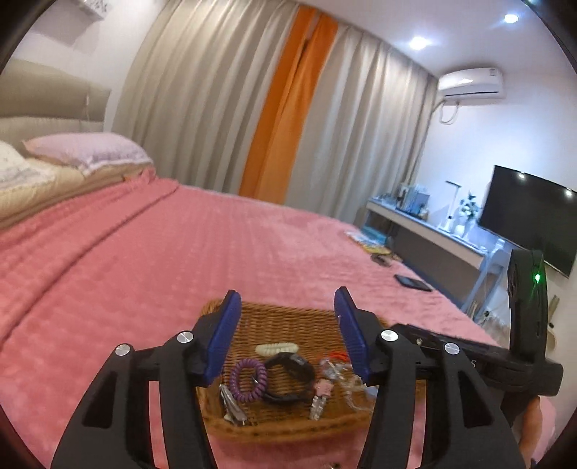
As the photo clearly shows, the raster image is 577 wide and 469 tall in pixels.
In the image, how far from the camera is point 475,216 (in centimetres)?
136.8

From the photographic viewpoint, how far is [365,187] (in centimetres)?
212.9

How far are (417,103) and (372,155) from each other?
99.9 centimetres

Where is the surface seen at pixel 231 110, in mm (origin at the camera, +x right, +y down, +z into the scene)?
(-485, -1088, 1626)

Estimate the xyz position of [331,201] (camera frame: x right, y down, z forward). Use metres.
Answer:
(0.420, -0.362, 2.123)

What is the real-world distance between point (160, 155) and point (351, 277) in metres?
1.865

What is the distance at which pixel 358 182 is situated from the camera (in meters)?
2.117

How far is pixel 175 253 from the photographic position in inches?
18.75

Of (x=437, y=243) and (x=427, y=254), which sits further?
(x=427, y=254)

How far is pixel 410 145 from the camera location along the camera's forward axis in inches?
82.49

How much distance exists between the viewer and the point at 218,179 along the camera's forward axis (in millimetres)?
1802

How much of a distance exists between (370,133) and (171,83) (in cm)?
198.2

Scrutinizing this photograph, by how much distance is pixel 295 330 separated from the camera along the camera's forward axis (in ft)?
1.000

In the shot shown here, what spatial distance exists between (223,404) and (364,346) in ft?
0.636

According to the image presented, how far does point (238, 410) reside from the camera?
0.170 meters

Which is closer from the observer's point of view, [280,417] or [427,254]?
[280,417]

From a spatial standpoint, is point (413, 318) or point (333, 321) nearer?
point (333, 321)

